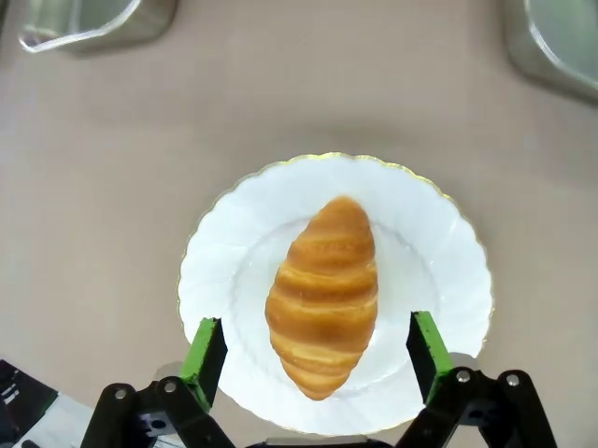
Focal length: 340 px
<question>Which is the more faraway one, the bread at (324, 289) or the surface at (77, 95)?</question>
<answer>surface at (77, 95)</answer>
<question>Camera distance of the white plate at (424, 238)? (in meters) Digits only.</question>
<answer>0.200</answer>
<question>What's the 3D distance the white plate at (424, 238) to the bread at (324, 289)? (in meters) Digits only.</question>
<answer>0.071</answer>
<question>In this picture, how far from the camera is the surface at (46, 399)? (in meters) Digits only.</question>
<answer>0.443</answer>
<question>What's the range from the camera to the surface at (522, 136)? (in meters) Digits only.</question>
<answer>0.185</answer>
